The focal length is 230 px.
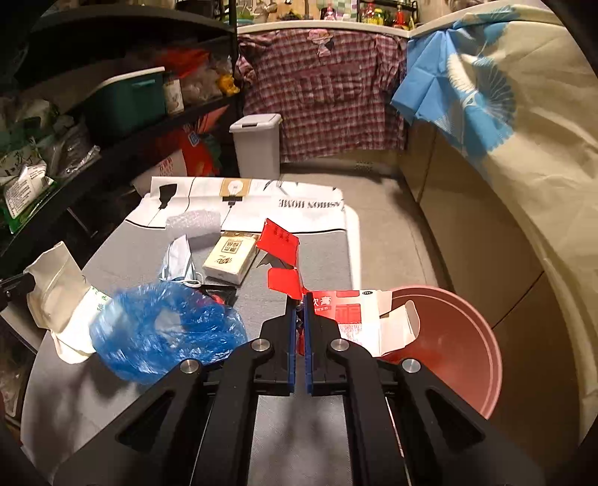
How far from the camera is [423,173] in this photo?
2.500 ft

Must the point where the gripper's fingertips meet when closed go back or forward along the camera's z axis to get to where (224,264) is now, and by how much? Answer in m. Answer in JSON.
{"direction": "forward", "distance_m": 0.146}

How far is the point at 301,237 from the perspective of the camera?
341mm

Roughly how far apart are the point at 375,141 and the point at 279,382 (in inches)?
43.92

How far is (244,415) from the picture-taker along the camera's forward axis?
0.160ft

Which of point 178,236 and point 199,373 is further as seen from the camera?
point 178,236

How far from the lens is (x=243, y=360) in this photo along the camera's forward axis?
2.76 inches

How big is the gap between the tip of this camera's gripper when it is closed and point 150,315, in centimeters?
13.2

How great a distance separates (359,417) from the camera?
0.04m

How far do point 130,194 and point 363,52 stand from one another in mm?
1063

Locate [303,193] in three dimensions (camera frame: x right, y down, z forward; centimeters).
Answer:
(0.8, -9.6, 41.8)

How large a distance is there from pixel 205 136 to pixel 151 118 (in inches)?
15.83

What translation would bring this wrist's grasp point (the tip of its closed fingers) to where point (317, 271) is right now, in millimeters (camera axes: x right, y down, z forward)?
(22, -3, 158)

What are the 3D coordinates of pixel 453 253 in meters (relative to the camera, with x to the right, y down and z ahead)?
(0.433, 0.025, 0.538)

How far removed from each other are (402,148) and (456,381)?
99.1cm

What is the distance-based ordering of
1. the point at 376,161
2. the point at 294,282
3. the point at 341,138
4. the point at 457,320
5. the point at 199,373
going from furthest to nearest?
the point at 376,161, the point at 341,138, the point at 457,320, the point at 294,282, the point at 199,373

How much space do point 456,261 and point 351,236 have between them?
1.294 feet

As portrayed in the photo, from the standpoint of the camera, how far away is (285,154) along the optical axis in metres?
1.12

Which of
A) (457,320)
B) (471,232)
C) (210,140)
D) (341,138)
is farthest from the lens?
(341,138)

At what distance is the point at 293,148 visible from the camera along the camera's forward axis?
3.598 feet

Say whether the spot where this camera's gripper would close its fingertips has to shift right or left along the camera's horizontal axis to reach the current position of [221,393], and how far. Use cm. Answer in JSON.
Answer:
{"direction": "left", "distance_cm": 2.4}

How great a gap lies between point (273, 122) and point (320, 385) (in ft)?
3.22

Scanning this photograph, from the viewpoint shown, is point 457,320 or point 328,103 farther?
point 328,103

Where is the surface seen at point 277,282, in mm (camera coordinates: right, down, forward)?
(-11, 19, 117)

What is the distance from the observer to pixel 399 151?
0.98 meters

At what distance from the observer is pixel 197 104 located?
0.68 m
